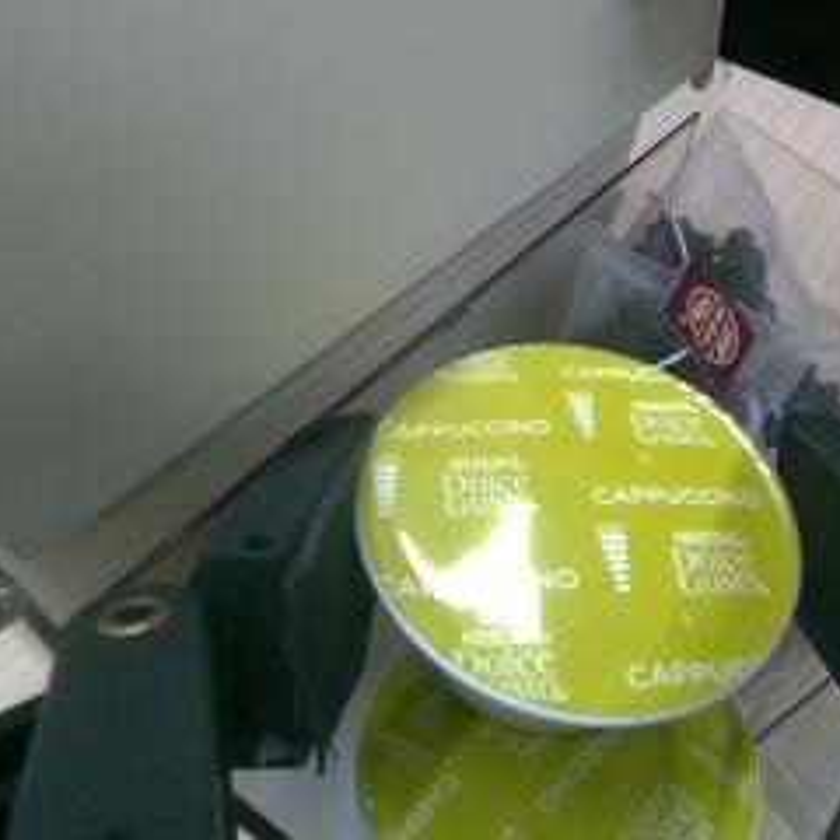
1. How broad is the lid located at (579, 533), in metres?
0.047
2. Tell me how far into the scene the lid located at (579, 533) sits, measured from the camera. [metres]
0.079
